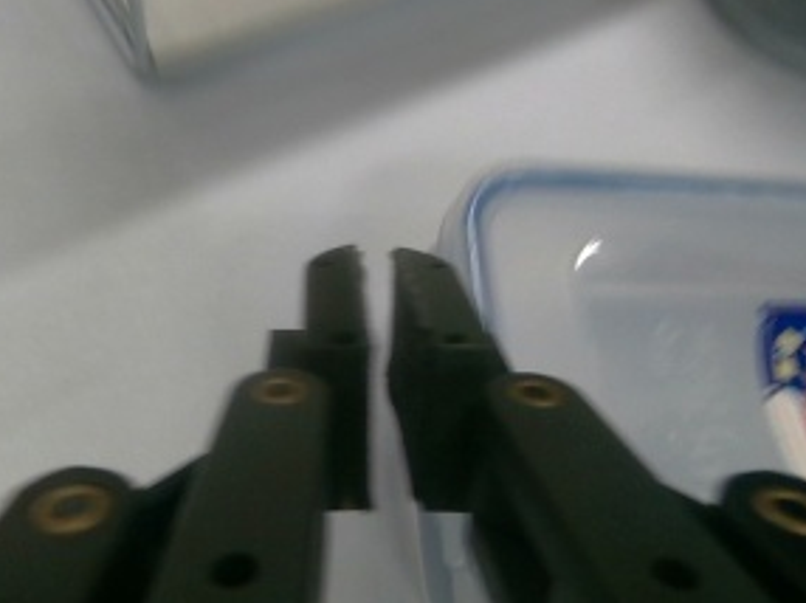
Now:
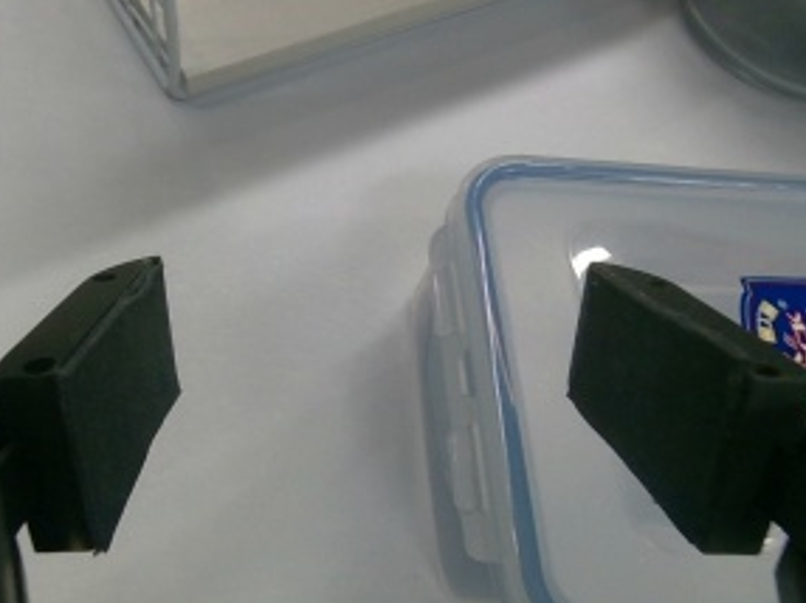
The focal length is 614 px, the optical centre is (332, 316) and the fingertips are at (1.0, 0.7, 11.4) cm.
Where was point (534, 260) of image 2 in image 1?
[534, 282]
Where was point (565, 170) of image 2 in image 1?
[572, 178]
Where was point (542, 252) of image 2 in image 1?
[544, 272]
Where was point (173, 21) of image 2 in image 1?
out of view
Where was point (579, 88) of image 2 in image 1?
[587, 64]
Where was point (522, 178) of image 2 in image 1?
[526, 188]
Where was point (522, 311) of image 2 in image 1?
[518, 334]
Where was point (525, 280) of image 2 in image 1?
[524, 304]
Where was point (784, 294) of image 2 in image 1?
out of view
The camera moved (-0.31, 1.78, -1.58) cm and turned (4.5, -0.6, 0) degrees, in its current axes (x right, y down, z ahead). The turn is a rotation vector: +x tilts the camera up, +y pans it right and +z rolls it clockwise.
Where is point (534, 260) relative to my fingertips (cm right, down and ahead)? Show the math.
Match in image 1: (534, 282)
Lens distortion: small
Without the rotation = (534, 282) rotated by (-4.5, 0.6, 0) degrees = (541, 330)
Parallax in y = 330 − 260 = 70 px
Pixels from centre = 330 − 316 = 14 px
Depth = (focal length × move down − pixels from centre × move ahead) ÷ parallax = (614 × 1.78 − 14 × (-1.58)) ÷ 70 = (1092.92 − (-22.12)) ÷ 70 = 1115.04 ÷ 70 = 15.9 cm
Right of the camera = (x − centre x) × depth ÷ focal length = (534 − 332) × 15.9 ÷ 614 = 5.2 cm
Down from the camera = (y − centre y) × depth ÷ focal length = (260 − 316) × 15.9 ÷ 614 = -1.5 cm
From the fingertips = (right, down, depth) − fingertips = (5.2, -1.5, 15.9) − (1.0, 0.7, 11.4) = (4.2, -2.2, 4.5) cm
Is that point where the fingertips would close? no
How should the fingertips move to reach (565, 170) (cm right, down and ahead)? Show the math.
Match in image 1: (572, 178)
Lens distortion: small
Without the rotation = (572, 178) rotated by (-4.5, 0.6, 0) degrees = (576, 227)
Parallax in y = 227 − 170 = 57 px
Pixels from centre = 227 − 316 = -89 px
Depth = (focal length × move down − pixels from centre × move ahead) ÷ parallax = (614 × 1.78 − (-89) × (-1.58)) ÷ 57 = (1092.92 − 140.62) ÷ 57 = 952.3 ÷ 57 = 16.7 cm
Right of the camera = (x − centre x) × depth ÷ focal length = (565 − 332) × 16.7 ÷ 614 = 6.3 cm
Down from the camera = (y − centre y) × depth ÷ focal length = (170 − 316) × 16.7 ÷ 614 = -4.0 cm
From the fingertips = (right, down, depth) − fingertips = (6.3, -4.0, 16.7) − (1.0, 0.7, 11.4) = (5.3, -4.7, 5.3) cm
Is that point where the fingertips would close? no
